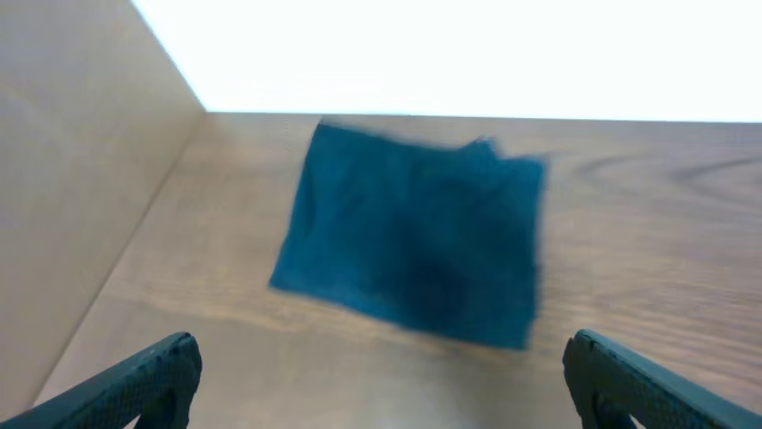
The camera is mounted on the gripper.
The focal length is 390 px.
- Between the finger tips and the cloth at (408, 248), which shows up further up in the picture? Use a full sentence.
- The cloth at (408, 248) is further up in the picture.
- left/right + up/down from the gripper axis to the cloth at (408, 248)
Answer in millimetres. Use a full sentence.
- In the tool frame, pointing the fingers straight at the cloth at (408, 248) calls for a shift of 28 mm right and 154 mm down.
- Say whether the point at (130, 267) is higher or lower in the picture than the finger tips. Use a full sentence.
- The point at (130, 267) is higher in the picture.
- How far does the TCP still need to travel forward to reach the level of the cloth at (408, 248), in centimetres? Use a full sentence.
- Counting only the direction the gripper points, the cloth at (408, 248) is ahead of the jaw tips by 30.5 cm.
